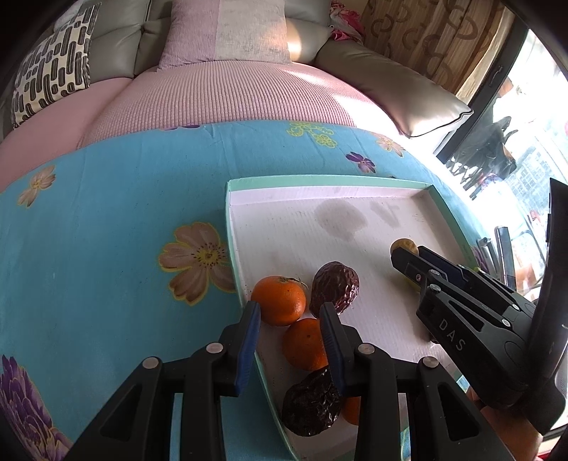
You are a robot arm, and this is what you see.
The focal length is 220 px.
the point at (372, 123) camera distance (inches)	16.3
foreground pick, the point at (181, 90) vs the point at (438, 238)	point at (438, 238)
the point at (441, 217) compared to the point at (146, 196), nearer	point at (146, 196)
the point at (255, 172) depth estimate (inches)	8.8
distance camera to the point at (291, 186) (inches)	7.8
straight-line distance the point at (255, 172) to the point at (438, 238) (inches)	10.0
